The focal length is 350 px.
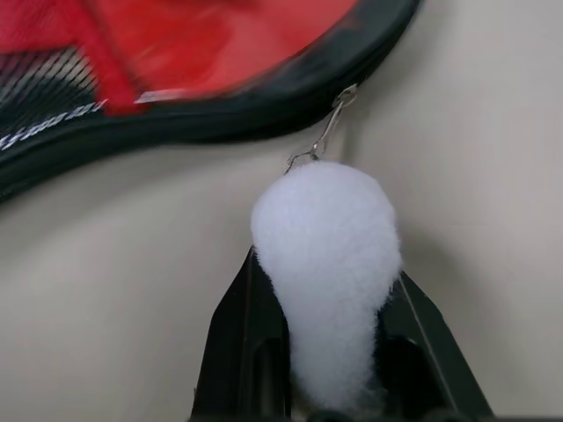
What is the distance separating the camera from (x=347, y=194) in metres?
0.069

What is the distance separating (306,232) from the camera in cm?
6.5

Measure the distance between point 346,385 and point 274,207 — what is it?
0.036m

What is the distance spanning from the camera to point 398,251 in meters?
0.070

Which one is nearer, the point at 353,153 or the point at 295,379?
the point at 295,379

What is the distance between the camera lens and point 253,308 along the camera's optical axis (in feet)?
0.206

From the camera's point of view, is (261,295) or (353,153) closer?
(261,295)

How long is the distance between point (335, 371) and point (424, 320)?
0.060 ft

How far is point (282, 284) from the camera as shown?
65 mm

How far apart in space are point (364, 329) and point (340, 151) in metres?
0.081

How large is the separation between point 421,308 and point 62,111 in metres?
0.125

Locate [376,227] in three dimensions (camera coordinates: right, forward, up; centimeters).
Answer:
(1.9, 6.7, -0.3)

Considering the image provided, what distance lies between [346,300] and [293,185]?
0.083 ft

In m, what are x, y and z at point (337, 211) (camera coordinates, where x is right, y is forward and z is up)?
(0.011, 0.066, 0.000)

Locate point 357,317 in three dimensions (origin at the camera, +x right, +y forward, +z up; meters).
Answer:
(0.014, 0.061, -0.018)

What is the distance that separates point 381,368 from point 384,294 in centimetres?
1.4

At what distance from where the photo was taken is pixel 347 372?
0.061 metres

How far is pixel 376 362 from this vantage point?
0.062 meters

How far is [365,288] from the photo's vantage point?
0.203 feet

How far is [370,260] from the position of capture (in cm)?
6.3

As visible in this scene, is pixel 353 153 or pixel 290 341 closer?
pixel 290 341
